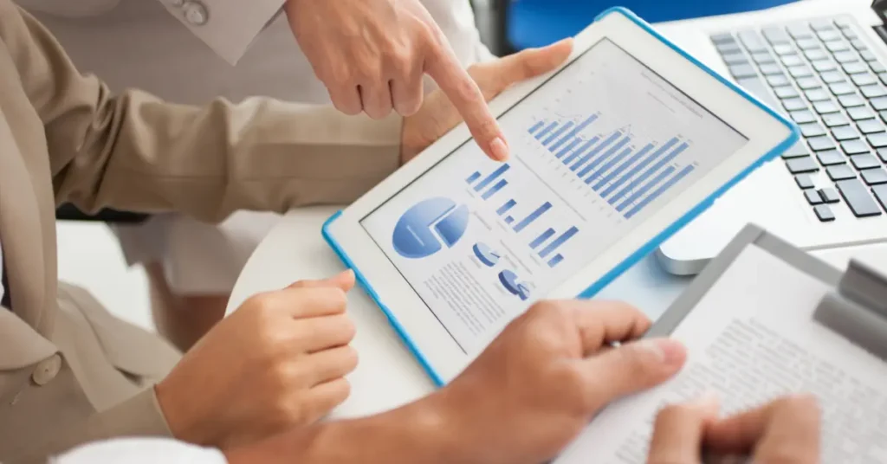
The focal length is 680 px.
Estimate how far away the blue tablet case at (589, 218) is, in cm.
42.6
